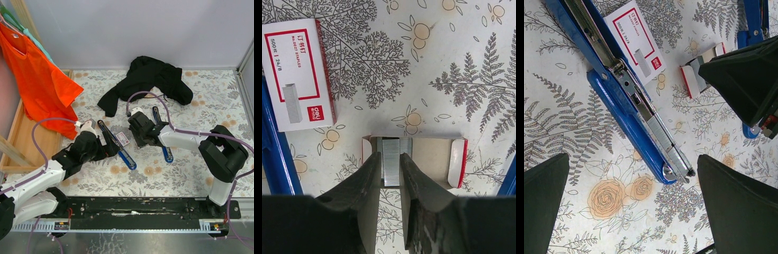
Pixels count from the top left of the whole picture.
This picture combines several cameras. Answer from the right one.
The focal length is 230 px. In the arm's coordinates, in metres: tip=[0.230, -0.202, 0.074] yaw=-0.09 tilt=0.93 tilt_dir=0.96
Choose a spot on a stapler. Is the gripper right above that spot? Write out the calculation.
Stapler: at (623, 100)
Going straight down, the gripper lands at: (592, 143)
Gap right in the picture ≈ 0.019 m
Gap up in the picture ≈ 0.039 m
Picture right, in the arm's axes = (cos(yaw), sin(yaw)) = (cos(-0.09), sin(-0.09)) = (0.996, -0.090)
Picture up, in the arm's axes = (-sin(yaw), cos(yaw)) = (0.090, 0.996)
Move = gap right * picture right + gap up * picture up = 0.019 * (0.996, -0.090) + 0.039 * (0.090, 0.996) = (0.022, 0.037) m
New position = tip + move = (0.230, -0.202) + (0.022, 0.037) = (0.252, -0.165) m
Length of the move = sqrt(0.022^2 + 0.037^2) = 0.043 m
Lined up (within 0.02 m)? 0.043 >= 0.02, so no
